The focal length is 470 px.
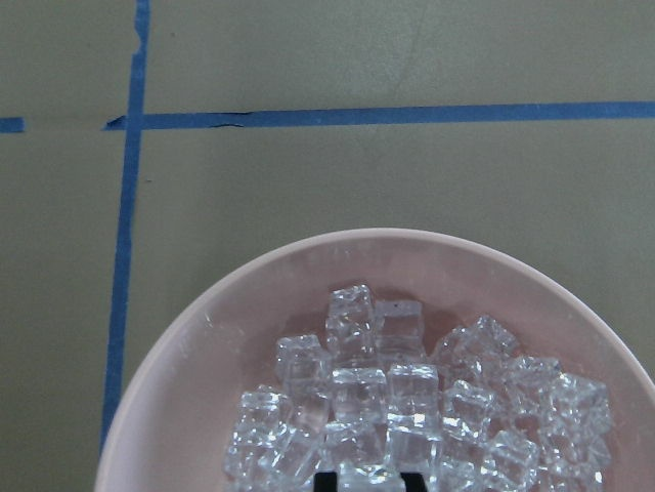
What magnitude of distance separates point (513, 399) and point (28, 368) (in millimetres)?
265

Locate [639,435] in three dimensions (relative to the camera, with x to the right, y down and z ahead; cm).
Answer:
(11.0, 6.7, 16.6)

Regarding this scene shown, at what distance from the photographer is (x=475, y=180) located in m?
0.275

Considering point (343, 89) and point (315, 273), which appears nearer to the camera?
point (315, 273)

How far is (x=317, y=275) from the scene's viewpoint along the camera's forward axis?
0.198m

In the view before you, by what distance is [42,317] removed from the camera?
0.280 m

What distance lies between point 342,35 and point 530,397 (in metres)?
0.230

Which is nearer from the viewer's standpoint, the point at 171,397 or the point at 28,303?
the point at 171,397

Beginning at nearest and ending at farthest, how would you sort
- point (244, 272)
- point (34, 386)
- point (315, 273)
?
point (244, 272) < point (315, 273) < point (34, 386)

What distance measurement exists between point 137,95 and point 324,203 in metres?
0.138

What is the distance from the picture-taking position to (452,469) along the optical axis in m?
0.202

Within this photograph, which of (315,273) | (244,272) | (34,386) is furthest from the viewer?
(34,386)

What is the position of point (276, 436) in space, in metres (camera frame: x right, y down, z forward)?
(-0.024, 0.088, 0.217)

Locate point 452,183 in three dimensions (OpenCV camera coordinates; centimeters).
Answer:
(7.2, -3.5, 27.6)

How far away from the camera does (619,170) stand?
271 mm

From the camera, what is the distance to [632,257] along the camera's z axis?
0.862 feet

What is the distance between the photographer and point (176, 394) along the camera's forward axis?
0.190m

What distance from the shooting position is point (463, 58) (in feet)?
0.942

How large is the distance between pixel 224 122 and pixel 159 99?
0.045 metres

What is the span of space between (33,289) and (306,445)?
19.1 centimetres

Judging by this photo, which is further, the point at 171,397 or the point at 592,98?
the point at 592,98

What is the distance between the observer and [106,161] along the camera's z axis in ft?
0.959

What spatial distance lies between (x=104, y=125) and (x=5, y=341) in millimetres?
142
